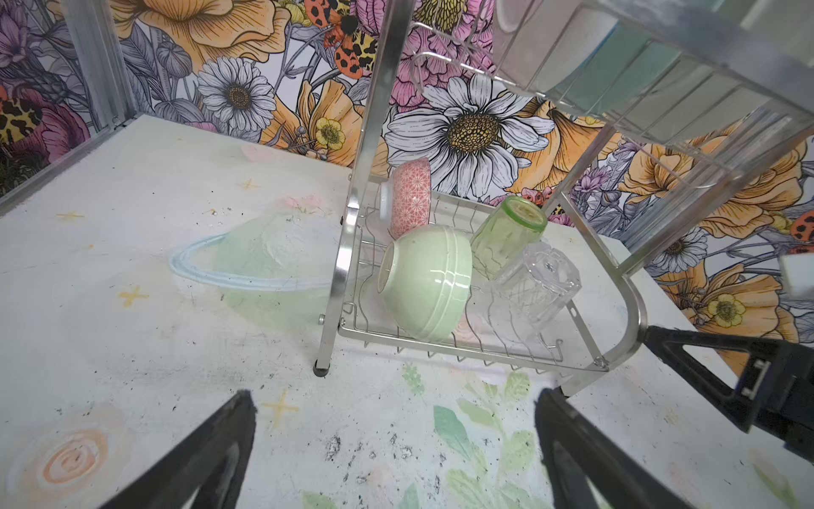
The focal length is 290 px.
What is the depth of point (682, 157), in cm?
66.0
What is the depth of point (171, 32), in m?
0.453
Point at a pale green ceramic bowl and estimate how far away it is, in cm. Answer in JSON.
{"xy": [425, 272], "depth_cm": 24.7}
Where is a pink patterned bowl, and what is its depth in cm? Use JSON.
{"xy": [411, 175], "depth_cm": 33.7}
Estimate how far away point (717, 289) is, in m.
0.631
